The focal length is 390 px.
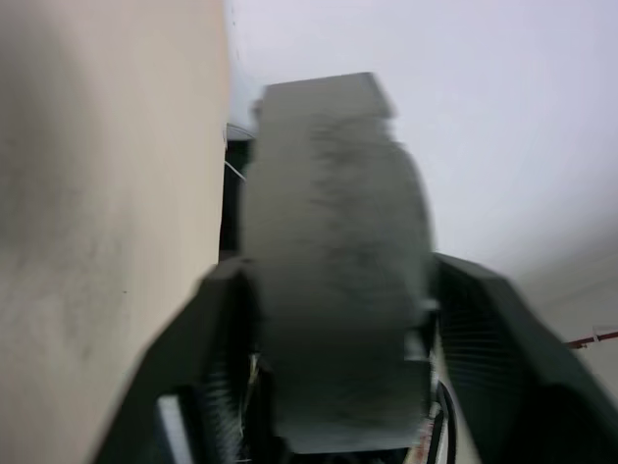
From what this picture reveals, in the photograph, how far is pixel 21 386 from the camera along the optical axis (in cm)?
14.2

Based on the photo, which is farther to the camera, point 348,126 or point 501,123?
point 501,123

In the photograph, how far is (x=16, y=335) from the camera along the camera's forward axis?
0.447 ft

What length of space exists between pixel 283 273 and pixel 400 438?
47 mm

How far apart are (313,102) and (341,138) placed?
19 mm

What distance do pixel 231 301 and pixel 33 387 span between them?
5.03 inches

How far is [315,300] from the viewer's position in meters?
0.075

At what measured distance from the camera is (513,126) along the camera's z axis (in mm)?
865

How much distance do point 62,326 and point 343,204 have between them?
14.9cm

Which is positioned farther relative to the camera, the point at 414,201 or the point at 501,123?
the point at 501,123

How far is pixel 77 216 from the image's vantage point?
0.175 metres

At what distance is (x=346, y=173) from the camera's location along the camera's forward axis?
3.35 inches

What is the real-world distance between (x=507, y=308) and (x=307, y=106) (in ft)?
0.223

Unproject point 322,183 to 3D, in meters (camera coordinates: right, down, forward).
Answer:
(0.003, -0.010, 0.083)

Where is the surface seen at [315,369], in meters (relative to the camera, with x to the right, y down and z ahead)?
(0.001, 0.027, 0.077)

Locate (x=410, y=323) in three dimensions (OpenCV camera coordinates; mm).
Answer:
(19, 17, 74)

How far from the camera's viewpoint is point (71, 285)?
0.559 feet

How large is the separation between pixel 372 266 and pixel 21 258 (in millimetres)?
131

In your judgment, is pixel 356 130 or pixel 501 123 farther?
pixel 501 123

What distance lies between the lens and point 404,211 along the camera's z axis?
80 mm

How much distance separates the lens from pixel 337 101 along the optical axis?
0.337 ft
